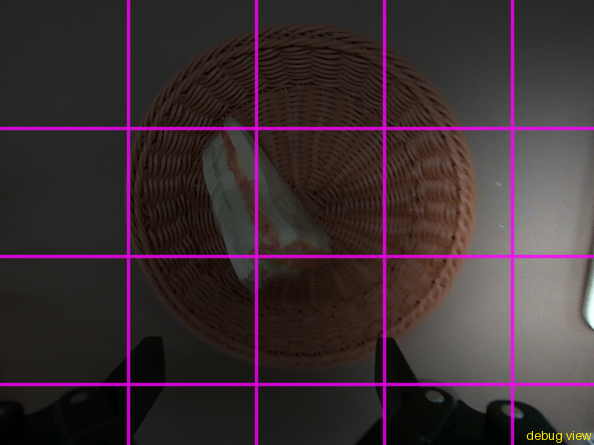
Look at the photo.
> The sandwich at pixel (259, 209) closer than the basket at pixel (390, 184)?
Yes.
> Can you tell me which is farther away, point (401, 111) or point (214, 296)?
Point (214, 296).
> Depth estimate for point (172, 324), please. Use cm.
39.1 cm.
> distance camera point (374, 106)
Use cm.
31.2 cm.
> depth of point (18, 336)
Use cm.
39.9 cm.
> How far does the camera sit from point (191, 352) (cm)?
39.9 cm.
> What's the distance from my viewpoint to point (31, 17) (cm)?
31.7 cm.
